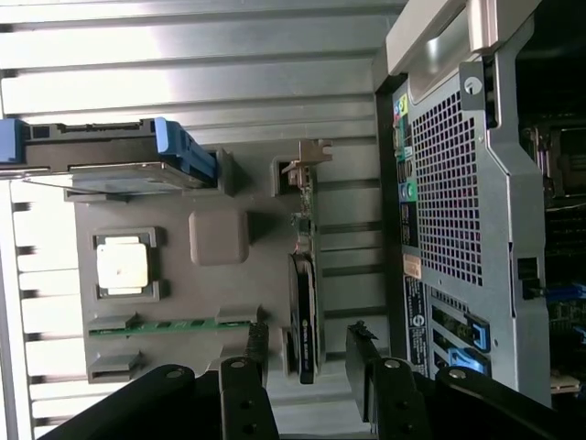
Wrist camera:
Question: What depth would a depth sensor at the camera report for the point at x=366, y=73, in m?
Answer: About 0.329 m

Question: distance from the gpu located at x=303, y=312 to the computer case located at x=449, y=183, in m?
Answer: About 0.128 m

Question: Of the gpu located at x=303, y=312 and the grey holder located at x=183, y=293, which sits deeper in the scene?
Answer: The grey holder

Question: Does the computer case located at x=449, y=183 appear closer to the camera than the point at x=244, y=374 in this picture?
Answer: No

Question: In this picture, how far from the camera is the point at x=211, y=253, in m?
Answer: About 0.186 m

